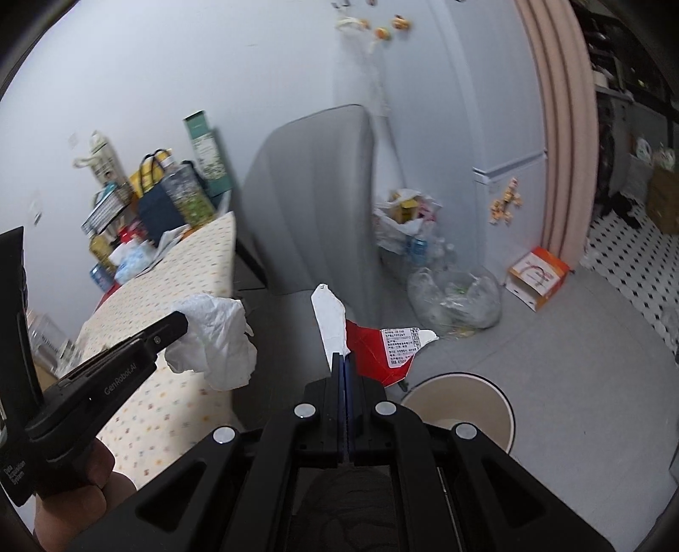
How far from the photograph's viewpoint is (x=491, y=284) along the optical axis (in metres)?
0.757

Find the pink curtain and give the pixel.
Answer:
[561, 127]

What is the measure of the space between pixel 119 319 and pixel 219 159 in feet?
2.284

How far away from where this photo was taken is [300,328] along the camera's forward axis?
67.1 centimetres

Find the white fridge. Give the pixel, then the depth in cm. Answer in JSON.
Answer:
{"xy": [500, 127], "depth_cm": 57.9}

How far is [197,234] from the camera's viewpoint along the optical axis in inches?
23.03

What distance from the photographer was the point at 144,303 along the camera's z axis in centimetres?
44.2

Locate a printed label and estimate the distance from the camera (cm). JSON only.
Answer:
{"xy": [374, 345], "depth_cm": 14.8}

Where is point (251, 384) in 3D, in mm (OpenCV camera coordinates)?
(-218, 230, 591)

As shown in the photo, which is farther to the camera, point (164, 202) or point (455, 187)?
point (455, 187)

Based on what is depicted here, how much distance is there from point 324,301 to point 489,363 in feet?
3.055

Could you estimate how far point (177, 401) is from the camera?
0.226 meters

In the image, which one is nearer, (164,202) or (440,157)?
(164,202)

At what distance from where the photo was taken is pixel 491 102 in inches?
20.50

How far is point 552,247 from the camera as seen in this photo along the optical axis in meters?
0.922

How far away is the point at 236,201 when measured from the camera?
1.022m

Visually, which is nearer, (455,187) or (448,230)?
(455,187)

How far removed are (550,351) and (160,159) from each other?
1598 mm

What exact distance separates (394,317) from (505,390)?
22.90 inches

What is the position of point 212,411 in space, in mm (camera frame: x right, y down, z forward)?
(-134, 127, 231)
